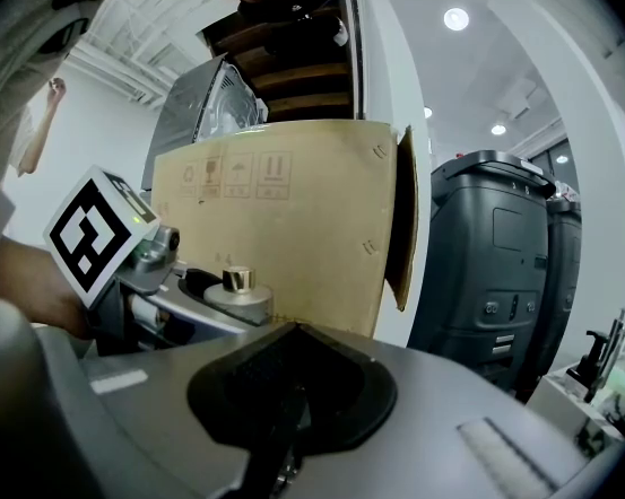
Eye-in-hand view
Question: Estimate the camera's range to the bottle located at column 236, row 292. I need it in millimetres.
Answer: Looks like 138 millimetres.

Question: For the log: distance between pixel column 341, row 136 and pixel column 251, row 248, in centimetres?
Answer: approx 20.3 centimetres

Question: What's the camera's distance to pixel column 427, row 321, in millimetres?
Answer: That's 528 millimetres.

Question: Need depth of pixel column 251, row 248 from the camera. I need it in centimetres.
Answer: Pixel column 251, row 248 sits about 24.4 centimetres away.

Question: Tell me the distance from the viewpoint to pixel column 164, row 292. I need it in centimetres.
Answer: Around 9.2 centimetres.

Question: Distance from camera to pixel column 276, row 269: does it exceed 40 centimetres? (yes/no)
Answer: no

